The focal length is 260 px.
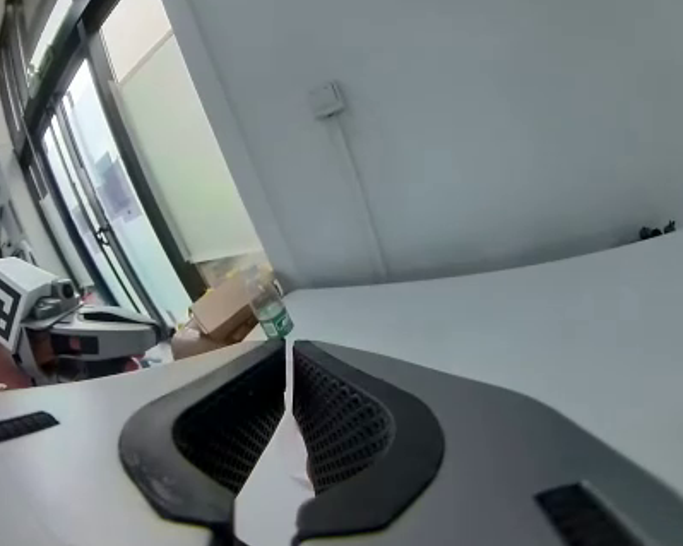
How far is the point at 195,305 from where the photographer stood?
0.743 m

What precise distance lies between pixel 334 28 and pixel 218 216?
98.3 centimetres

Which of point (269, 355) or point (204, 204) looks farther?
point (204, 204)

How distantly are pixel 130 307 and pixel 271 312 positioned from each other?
88.48 inches

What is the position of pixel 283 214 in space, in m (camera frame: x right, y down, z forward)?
(-0.172, -0.171, 0.748)

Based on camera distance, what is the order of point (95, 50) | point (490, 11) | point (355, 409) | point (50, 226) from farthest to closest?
point (50, 226) > point (95, 50) > point (490, 11) > point (355, 409)

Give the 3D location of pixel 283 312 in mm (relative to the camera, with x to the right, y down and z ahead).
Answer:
(-115, 82, 524)

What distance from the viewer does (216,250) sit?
1283mm

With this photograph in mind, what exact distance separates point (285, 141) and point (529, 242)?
0.701 meters

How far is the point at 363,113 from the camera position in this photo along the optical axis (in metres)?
0.549

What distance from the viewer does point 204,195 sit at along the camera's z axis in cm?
110.7

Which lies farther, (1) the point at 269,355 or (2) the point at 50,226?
(2) the point at 50,226

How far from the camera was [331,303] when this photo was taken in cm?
69.3

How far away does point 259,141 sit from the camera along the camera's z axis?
63.6 centimetres

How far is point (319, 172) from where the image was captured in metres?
0.654

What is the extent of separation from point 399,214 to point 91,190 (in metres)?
2.087

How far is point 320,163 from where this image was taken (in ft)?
2.098

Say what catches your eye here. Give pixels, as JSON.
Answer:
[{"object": "small water bottle", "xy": [269, 312]}]
